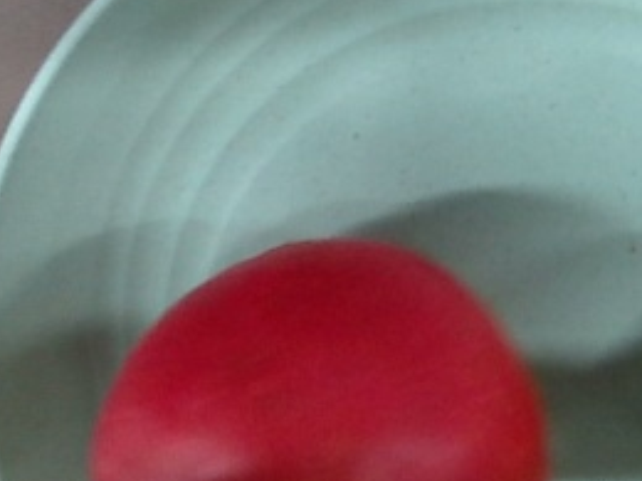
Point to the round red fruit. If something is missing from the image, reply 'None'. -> <324, 469>
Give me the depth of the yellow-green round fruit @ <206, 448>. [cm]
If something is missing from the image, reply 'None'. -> None
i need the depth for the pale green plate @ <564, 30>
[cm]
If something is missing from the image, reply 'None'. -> approximately 17 cm
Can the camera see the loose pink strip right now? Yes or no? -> no
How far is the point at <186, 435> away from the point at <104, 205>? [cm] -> approximately 8 cm
